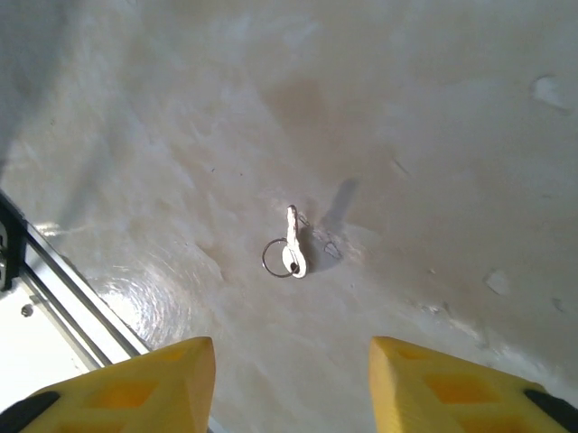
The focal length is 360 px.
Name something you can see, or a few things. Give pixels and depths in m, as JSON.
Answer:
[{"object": "small silver key", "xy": [292, 242], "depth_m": 0.140}]

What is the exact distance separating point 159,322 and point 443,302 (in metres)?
0.155

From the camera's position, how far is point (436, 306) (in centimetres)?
11.7

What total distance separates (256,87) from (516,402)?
0.419ft

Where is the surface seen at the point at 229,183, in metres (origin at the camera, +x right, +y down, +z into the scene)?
(-0.026, -0.016, 0.156)

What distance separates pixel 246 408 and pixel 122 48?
0.192 m

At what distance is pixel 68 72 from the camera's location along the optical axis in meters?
0.210

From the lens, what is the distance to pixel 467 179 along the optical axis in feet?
0.348

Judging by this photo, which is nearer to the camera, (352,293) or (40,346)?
(352,293)

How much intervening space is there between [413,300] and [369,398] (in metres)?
0.045

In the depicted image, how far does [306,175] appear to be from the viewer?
0.444 ft

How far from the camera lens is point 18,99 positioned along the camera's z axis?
249 mm

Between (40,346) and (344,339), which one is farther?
(40,346)

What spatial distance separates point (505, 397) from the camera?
0.062 metres

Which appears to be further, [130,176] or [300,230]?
[130,176]

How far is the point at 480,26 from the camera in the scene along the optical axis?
0.098 meters

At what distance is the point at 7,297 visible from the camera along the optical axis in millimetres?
310

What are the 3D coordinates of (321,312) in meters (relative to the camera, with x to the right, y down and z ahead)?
(0.013, 0.037, 0.141)
